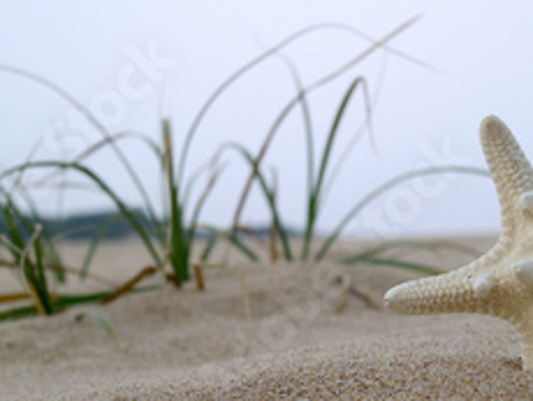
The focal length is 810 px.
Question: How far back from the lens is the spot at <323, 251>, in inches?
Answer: Along the camera's viewing axis, the spot at <323, 251> is 14.8 in out.

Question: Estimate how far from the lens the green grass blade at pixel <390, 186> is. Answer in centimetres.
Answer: The green grass blade at pixel <390, 186> sits 37.0 cm from the camera.

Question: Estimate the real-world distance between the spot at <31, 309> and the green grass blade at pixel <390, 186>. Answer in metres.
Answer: The segment joining the spot at <31, 309> and the green grass blade at pixel <390, 186> has a length of 0.162 m.

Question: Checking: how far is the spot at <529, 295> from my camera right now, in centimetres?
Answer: Relative to the camera, the spot at <529, 295> sits at a depth of 19.2 cm.

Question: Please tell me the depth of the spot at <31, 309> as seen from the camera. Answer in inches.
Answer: The estimated depth of the spot at <31, 309> from the camera is 13.2 in.

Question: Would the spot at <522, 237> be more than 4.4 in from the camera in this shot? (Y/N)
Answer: Y.

